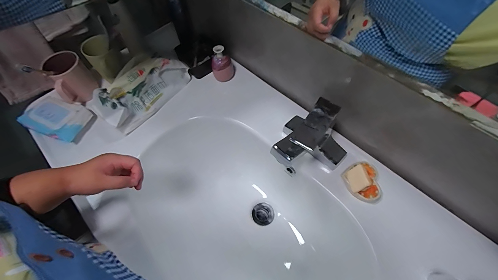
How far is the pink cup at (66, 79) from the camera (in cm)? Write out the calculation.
Edges: (52, 54), (89, 100)
Real size ~ 14.7 cm
Apparent size = sqrt((89 - 52)**2 + (100 - 54)**2) = 59 px
Focal length ~ 250 px
Distance from the camera = focal length * real size / apparent size = 250 * 14.7 / 59 = 62.3 cm
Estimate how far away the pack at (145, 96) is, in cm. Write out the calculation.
Edges: (105, 120), (178, 59)
Real size ~ 23.6 cm
Apparent size = sqrt((178 - 105)**2 + (120 - 59)**2) = 95 px
Distance from the camera = focal length * real size / apparent size = 250 * 23.6 / 95 = 62.1 cm
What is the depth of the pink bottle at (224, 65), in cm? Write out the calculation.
Edges: (215, 45), (227, 81)
Real size ~ 9.9 cm
Apparent size = sqrt((227 - 215)**2 + (81 - 45)**2) = 38 px
Distance from the camera = focal length * real size / apparent size = 250 * 9.9 / 38 = 65.1 cm
